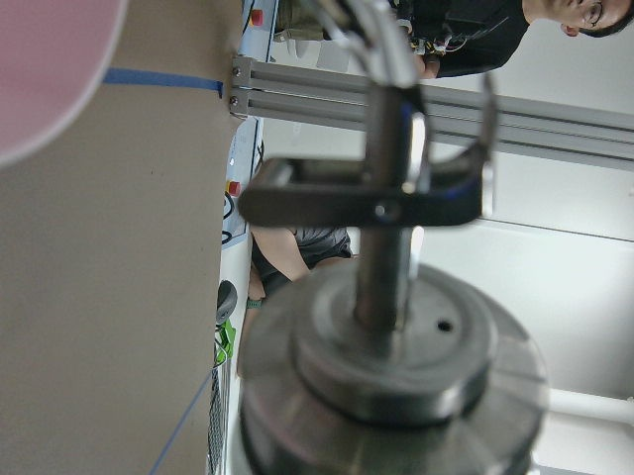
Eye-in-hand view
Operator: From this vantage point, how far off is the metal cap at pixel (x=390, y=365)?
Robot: 4.7 in.
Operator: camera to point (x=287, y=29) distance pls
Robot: 57.9 in.
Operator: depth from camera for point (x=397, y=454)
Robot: 4.3 in.
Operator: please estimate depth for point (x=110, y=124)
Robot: 11.8 in.
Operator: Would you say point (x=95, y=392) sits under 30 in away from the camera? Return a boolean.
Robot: True
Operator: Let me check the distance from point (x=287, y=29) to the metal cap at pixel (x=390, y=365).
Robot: 60.1 in.
